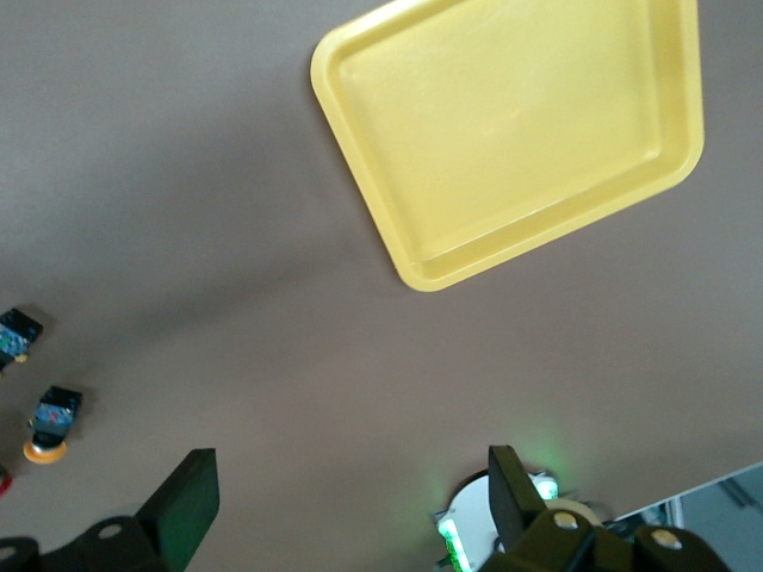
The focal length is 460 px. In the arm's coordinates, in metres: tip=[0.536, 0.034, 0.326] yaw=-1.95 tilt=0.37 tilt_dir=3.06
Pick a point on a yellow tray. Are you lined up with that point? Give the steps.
Yellow tray: at (498, 124)
Going straight down, the gripper lands at: (329, 198)
Error right in the picture ≈ 0.168 m
Error up in the picture ≈ 0.066 m
Picture right, in the arm's axes = (cos(yaw), sin(yaw)) = (cos(-1.95), sin(-1.95)) = (-0.370, -0.929)
Picture up, in the arm's axes = (-sin(yaw), cos(yaw)) = (0.929, -0.370)
Move = error right · picture right + error up · picture up = 0.168 · (-0.370, -0.929) + 0.066 · (0.929, -0.370) = (-0.001, -0.180) m
Target = tip + move = (0.536, 0.034) + (-0.001, -0.180) = (0.535, -0.146) m
Distance to move = √((-0.001)² + (-0.180)²) = 0.180 m
Lined up (within 0.02 m)? 0.180 ≥ 0.02, so no
